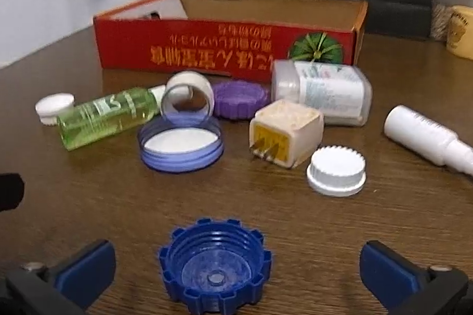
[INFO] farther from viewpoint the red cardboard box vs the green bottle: the red cardboard box
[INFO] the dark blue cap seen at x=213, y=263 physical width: 2.1 inches
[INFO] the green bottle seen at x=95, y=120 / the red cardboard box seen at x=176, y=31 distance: 6.8 inches
